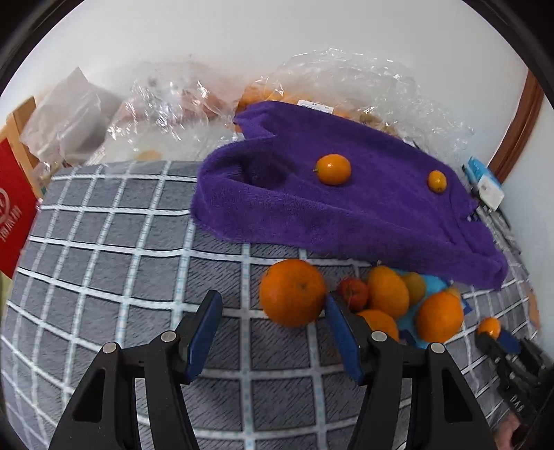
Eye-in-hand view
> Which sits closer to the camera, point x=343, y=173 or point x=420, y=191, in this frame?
Point x=343, y=173
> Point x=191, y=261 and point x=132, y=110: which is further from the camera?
Point x=132, y=110
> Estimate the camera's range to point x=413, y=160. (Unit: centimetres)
26.6 centimeters
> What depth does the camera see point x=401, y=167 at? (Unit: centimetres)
26.7 centimeters
